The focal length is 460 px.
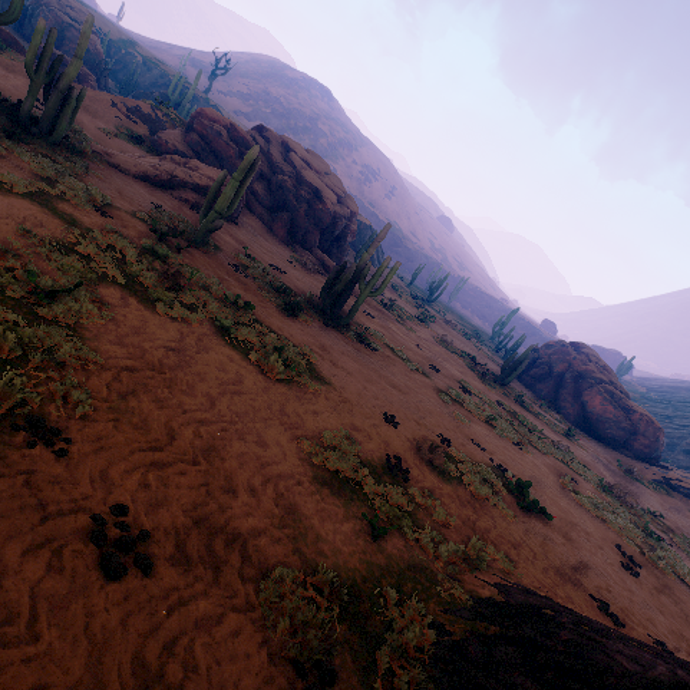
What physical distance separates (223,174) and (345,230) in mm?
15399

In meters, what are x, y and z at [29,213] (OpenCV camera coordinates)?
(-6.35, -2.65, 8.77)

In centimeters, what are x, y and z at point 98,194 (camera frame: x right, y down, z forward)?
(-650, -395, 1165)

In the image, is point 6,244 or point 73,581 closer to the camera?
point 73,581

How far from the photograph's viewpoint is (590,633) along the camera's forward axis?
18.7 feet

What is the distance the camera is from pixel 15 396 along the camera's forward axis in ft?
15.3

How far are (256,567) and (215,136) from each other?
24784 mm

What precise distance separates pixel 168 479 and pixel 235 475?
3.47 ft

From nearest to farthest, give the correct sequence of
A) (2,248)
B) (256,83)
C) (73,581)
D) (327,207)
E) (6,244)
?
(73,581) → (2,248) → (6,244) → (327,207) → (256,83)

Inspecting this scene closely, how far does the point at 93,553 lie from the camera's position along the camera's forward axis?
384cm

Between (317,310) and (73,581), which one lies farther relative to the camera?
(317,310)

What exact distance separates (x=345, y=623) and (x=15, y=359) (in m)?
5.01

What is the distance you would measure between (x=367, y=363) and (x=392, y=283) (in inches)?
1213

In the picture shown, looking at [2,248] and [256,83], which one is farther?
[256,83]

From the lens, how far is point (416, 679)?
188 inches

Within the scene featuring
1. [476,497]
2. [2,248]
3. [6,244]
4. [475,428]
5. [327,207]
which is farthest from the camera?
[327,207]

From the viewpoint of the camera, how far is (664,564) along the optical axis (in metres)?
15.4

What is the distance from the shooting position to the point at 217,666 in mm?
3709

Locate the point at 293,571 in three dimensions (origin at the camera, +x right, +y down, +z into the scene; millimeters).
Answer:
(-606, 2603, 5120)

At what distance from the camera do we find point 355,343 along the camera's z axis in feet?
53.4

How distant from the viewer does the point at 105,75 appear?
39.7 metres

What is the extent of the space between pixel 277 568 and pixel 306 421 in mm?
3957

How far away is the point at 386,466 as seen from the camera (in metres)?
9.17
